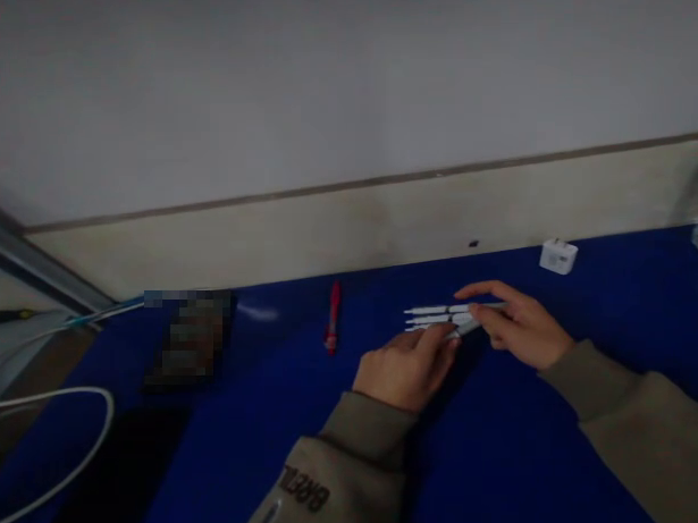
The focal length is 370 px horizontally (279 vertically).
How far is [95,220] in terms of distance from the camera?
51.0 centimetres

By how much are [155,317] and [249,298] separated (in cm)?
13.6

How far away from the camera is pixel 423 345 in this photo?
0.359 m

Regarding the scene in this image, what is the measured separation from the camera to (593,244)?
1.687 feet

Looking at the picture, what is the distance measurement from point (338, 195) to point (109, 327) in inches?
16.66

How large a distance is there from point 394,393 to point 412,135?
0.345 metres

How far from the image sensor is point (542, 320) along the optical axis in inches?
13.43

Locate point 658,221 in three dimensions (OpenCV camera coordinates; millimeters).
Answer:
(458, -75, 482)

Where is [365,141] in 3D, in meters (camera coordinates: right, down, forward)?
(0.019, -0.182, 0.401)

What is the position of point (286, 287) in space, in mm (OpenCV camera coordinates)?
(-87, 46, 578)

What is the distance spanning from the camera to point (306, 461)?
1.109ft

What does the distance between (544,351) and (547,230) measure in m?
0.277

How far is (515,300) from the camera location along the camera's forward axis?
364 millimetres

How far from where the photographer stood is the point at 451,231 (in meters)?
0.525

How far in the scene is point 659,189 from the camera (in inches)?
17.68

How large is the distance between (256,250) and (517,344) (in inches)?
15.19

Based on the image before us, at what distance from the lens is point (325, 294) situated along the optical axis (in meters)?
0.547
